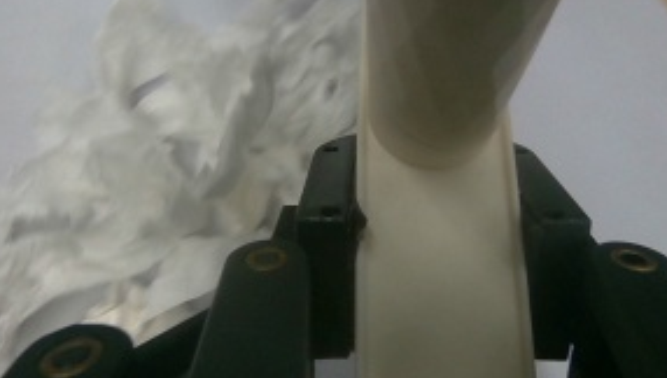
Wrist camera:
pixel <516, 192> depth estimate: 8 cm.
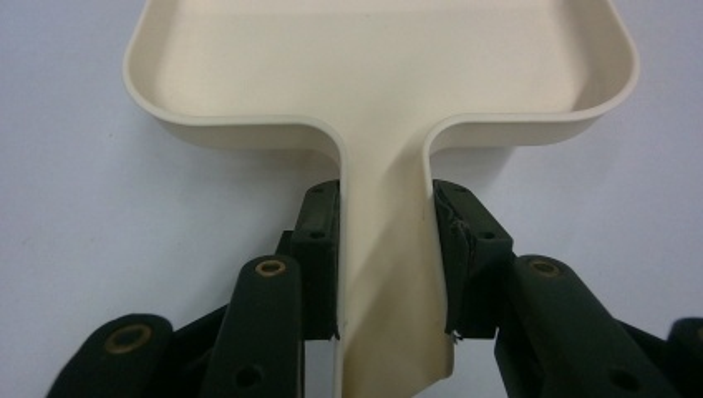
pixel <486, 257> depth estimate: 7 cm.
